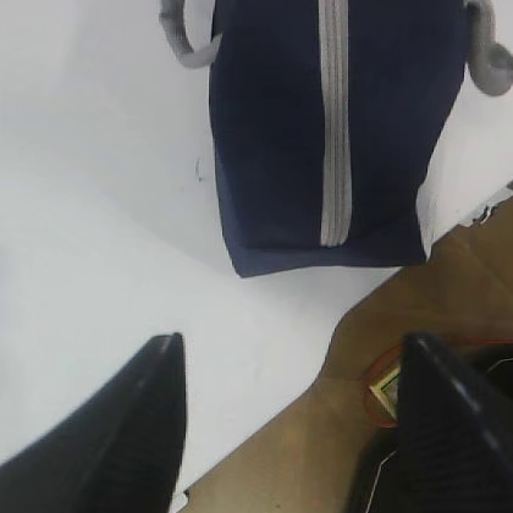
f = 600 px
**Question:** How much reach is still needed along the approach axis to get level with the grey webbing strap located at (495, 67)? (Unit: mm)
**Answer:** About 251mm.

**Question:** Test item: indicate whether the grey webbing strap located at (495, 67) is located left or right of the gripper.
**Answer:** Right.

